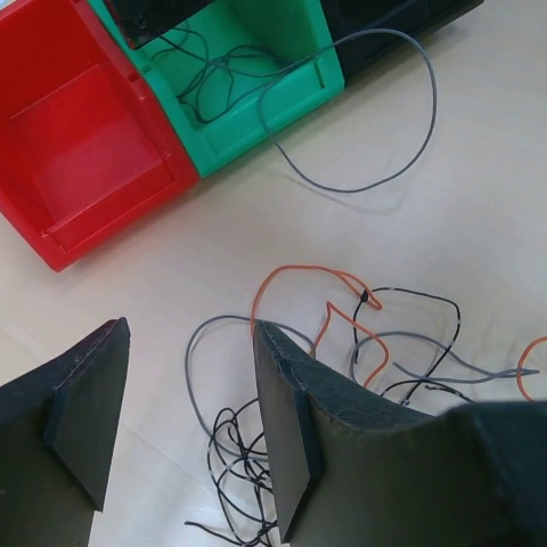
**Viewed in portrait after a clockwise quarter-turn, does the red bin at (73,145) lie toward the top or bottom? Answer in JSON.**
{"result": "top"}

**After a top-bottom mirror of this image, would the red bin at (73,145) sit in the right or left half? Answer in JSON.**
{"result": "left"}

